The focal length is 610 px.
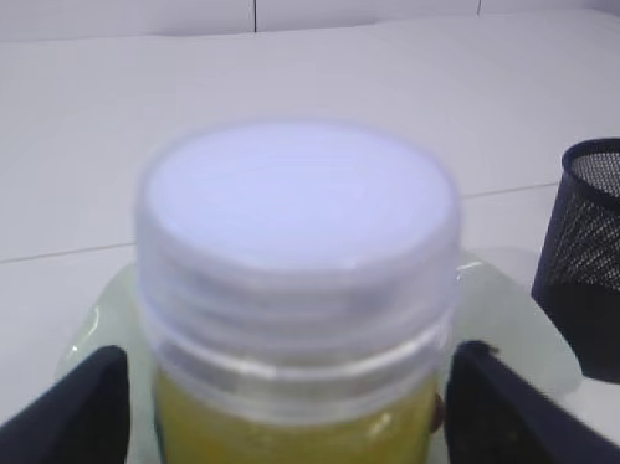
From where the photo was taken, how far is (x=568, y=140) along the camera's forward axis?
613mm

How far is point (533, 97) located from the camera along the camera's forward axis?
0.72 metres

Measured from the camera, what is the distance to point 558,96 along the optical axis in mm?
726

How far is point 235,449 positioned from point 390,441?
0.065 feet

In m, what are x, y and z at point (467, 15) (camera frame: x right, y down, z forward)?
(0.271, -0.375, 1.073)

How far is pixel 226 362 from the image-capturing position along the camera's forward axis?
6.6 centimetres

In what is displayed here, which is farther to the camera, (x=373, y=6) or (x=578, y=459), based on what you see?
(x=373, y=6)

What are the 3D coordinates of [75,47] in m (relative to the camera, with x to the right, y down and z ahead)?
(-0.339, -0.266, 0.867)

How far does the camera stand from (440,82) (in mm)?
762

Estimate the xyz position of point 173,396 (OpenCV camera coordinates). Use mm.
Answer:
(-17, 20, 75)

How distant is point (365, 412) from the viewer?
73 millimetres

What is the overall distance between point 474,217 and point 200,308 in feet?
1.44

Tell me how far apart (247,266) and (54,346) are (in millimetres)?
319

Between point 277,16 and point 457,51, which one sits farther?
point 277,16

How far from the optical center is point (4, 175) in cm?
52.3

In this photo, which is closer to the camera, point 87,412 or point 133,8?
point 87,412

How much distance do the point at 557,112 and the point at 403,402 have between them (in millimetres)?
675

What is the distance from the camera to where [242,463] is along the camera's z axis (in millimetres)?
76

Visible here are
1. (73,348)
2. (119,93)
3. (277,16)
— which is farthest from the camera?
(277,16)

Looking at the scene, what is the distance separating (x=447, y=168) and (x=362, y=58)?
1.133 feet

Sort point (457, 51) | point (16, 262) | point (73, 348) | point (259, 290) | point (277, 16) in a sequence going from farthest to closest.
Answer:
1. point (277, 16)
2. point (457, 51)
3. point (16, 262)
4. point (73, 348)
5. point (259, 290)

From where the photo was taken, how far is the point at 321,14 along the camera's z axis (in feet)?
3.25

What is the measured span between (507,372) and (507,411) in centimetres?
1.5
